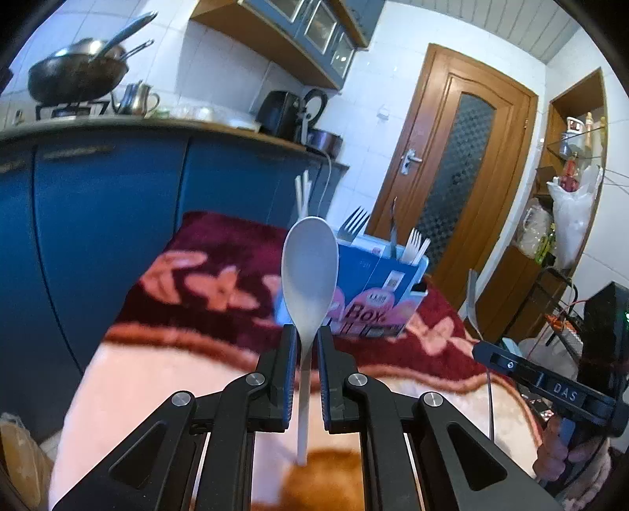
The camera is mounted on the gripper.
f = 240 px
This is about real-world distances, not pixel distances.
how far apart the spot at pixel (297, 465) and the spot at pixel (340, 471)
Somewhere around 3.5 centimetres.
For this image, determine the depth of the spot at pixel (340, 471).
Close to 13.9 centimetres.
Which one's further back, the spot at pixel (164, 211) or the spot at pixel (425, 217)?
The farther one is the spot at pixel (425, 217).
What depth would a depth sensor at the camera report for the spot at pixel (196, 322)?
Somewhere near 23.3 centimetres.
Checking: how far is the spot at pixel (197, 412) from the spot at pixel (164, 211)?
~58.8 centimetres
